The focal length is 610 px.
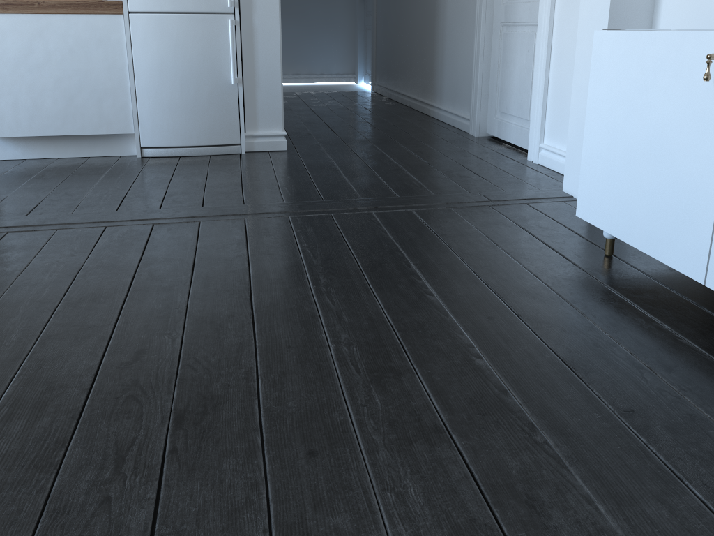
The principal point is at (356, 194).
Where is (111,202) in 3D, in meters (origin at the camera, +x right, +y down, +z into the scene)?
(-1.07, 0.03, 2.68)

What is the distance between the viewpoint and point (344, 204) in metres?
2.63

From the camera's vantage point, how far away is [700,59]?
150 centimetres

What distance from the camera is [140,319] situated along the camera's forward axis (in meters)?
1.60

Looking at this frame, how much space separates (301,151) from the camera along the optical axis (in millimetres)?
3803

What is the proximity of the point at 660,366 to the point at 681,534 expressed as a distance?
20.2 inches

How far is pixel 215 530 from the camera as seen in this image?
931mm

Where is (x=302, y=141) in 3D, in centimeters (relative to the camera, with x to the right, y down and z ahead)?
(-36, -36, 414)

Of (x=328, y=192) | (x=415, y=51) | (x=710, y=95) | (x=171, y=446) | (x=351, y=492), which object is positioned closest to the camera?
(x=351, y=492)

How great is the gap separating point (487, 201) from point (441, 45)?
2623 mm

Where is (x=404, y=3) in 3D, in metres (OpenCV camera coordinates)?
(0.46, -1.87, 6.02)

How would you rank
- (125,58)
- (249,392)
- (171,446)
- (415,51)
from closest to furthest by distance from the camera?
(171,446) → (249,392) → (125,58) → (415,51)

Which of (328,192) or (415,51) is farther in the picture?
(415,51)

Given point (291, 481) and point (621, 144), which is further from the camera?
point (621, 144)

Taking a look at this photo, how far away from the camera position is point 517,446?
44.1 inches

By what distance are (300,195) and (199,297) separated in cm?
113

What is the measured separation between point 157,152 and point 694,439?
313cm

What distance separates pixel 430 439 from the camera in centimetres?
114

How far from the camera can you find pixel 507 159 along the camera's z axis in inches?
141

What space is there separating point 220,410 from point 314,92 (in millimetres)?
6287

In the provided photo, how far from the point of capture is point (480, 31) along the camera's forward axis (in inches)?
163

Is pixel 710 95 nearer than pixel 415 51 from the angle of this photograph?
Yes

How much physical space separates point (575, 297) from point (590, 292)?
0.06 meters
